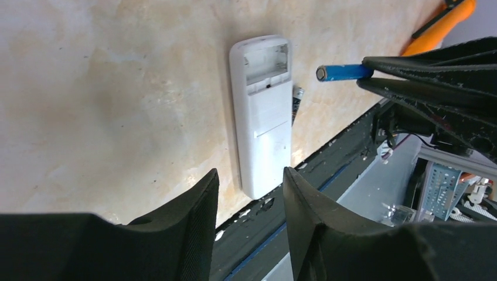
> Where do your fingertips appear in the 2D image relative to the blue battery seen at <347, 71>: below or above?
below
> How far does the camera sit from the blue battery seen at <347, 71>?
6.3 inches
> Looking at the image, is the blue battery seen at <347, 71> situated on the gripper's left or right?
right
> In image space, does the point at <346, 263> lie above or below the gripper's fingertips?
below
